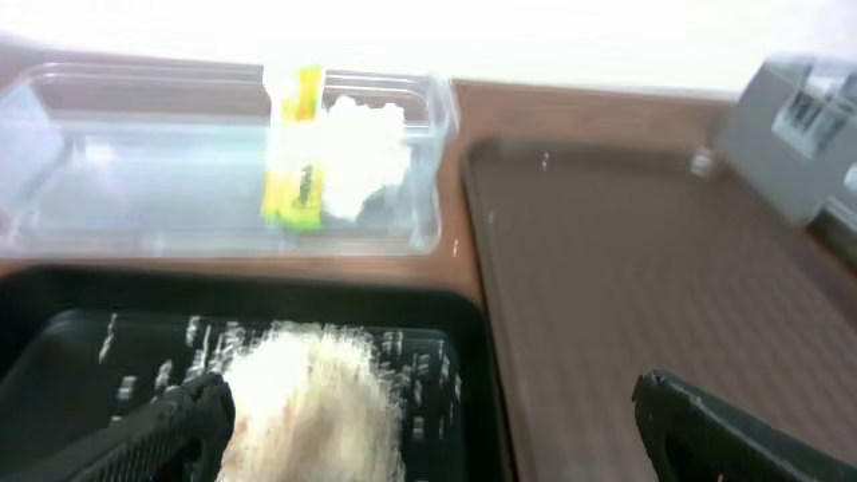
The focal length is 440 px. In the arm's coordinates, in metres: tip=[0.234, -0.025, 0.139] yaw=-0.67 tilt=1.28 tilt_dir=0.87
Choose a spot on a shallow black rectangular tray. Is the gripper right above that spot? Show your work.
Shallow black rectangular tray: pixel (60, 301)
Where the gripper would land: below the image
Error right in the image: about -0.205 m
Error up in the image: about 0.116 m
Image right, in the arm's axes = (cos(yaw), sin(yaw)) = (cos(-0.67), sin(-0.67)) = (0.784, -0.621)
Image up, in the arm's axes = (-sin(yaw), cos(yaw)) = (0.621, 0.784)
Move = error right * image right + error up * image up = -0.205 * (0.784, -0.621) + 0.116 * (0.621, 0.784) = (-0.089, 0.218) m
Target = tip + move = (0.234, -0.025) + (-0.089, 0.218) = (0.145, 0.193) m
Length of the move = sqrt((-0.089)^2 + 0.218^2) = 0.235 m
Lined up (within 0.02 m)? 0.235 >= 0.02, so no
